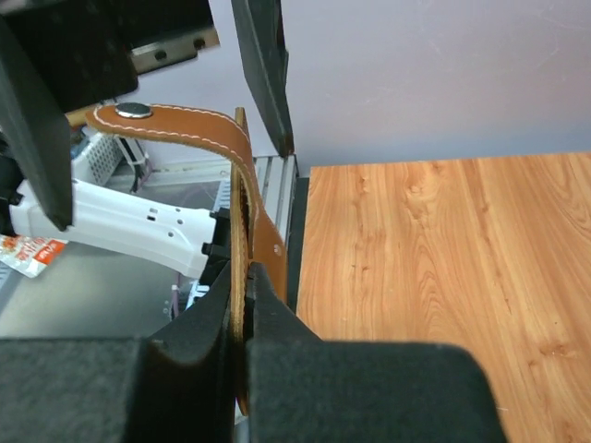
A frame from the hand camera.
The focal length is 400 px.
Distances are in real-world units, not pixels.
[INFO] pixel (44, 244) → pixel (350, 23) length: 601 mm
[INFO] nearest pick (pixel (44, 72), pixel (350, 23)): pixel (44, 72)
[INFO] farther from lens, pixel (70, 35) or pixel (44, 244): pixel (44, 244)
